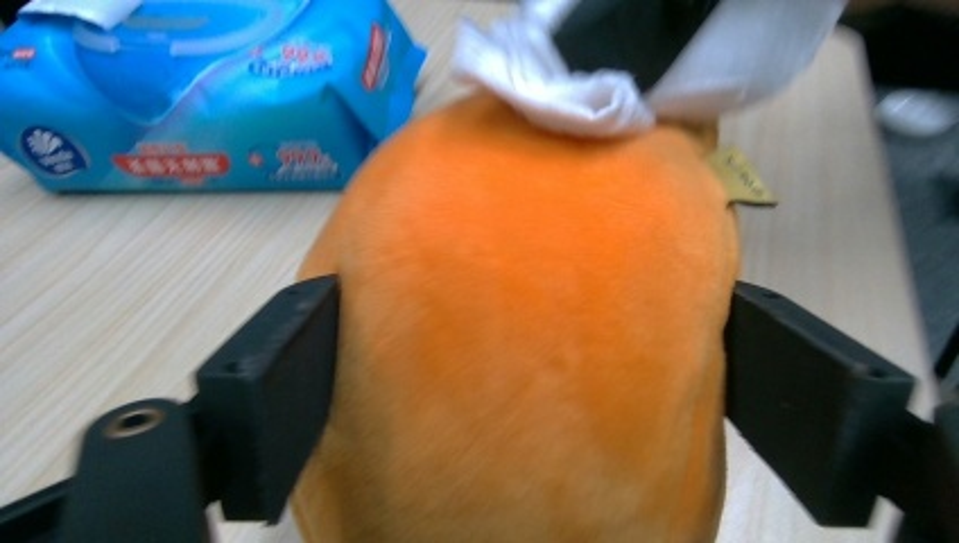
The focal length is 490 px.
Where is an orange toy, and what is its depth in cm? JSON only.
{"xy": [532, 340], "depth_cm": 7.3}
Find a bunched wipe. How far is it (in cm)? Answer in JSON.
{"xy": [566, 87], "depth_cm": 8.3}
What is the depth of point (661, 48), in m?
0.088
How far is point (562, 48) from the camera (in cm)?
8.3
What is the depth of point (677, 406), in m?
0.074
